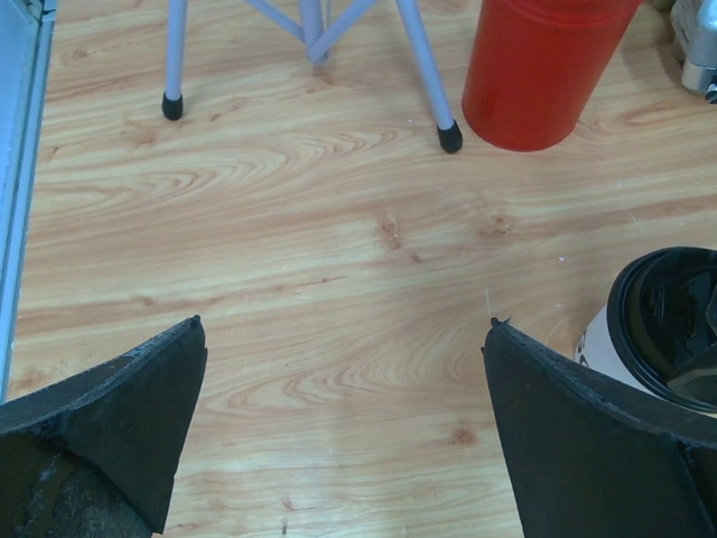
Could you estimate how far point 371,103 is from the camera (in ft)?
1.521

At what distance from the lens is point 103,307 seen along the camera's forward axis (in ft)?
1.307

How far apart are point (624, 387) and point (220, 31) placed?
53.7 centimetres

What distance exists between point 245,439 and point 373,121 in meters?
0.299

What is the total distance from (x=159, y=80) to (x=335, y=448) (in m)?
0.400

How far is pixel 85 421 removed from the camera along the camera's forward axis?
7.9 cm

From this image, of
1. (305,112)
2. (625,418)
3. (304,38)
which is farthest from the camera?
(305,112)

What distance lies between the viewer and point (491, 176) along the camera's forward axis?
42.5 centimetres

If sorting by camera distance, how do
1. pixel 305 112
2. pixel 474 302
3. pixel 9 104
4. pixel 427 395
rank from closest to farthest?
pixel 427 395, pixel 474 302, pixel 305 112, pixel 9 104

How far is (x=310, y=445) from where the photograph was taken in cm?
34.8

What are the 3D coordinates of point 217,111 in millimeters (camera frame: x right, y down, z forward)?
(-138, -154, 471)

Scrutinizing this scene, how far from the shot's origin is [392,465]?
0.339 metres

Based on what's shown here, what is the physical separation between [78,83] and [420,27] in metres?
0.366

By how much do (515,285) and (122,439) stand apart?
0.340 m

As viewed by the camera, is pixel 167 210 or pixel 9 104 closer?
pixel 167 210

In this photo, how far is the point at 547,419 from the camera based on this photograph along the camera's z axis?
0.343 feet

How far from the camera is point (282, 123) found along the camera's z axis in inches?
18.12

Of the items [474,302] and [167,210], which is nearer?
[474,302]

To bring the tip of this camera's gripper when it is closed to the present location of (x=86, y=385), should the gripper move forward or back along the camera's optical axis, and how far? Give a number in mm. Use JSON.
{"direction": "back", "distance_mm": 59}

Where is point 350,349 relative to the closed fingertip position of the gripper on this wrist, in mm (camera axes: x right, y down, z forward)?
(-2, 43, 224)

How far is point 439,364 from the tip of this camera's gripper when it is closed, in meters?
0.231

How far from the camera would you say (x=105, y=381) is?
0.302ft

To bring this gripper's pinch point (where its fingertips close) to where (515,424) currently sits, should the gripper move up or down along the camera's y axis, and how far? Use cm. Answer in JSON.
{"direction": "down", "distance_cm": 2.0}

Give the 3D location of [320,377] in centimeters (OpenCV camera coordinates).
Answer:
(-2.9, 8.2, 36.6)

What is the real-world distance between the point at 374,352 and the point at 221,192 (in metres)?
0.201

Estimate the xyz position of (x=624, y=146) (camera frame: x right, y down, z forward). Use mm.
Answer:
(234, -108, 430)

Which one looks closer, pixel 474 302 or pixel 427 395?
pixel 427 395
